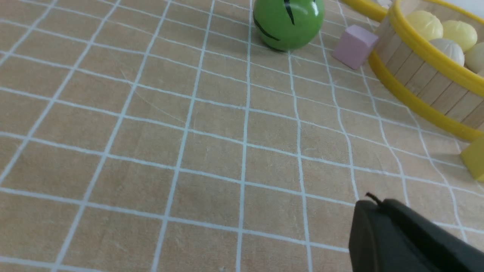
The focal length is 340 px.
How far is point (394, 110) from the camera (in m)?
0.372
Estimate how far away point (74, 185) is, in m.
0.204
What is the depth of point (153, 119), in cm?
25.8
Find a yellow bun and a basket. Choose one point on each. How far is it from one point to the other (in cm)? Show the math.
Yellow bun: at (424, 22), depth ≈ 41.3 cm
Basket: at (432, 84), depth ≈ 36.2 cm
Gap in the image plane ≈ 8.6 cm
Depth gap = 41.3 − 36.2 = 5.1 cm
Straight-line distance = √(gap in the image plane² + depth gap²) = √(8.6² + 5.1²) = 10.0 cm
